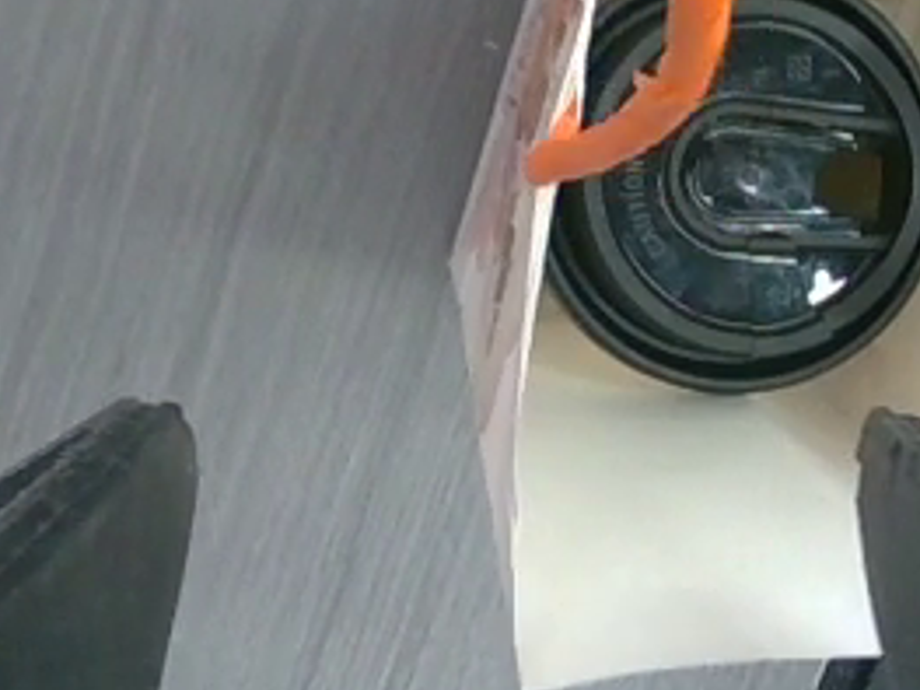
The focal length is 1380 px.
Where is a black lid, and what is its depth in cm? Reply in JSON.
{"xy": [753, 250], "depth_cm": 27.1}
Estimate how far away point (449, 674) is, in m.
0.443
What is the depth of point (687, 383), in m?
0.283
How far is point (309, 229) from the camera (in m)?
0.414
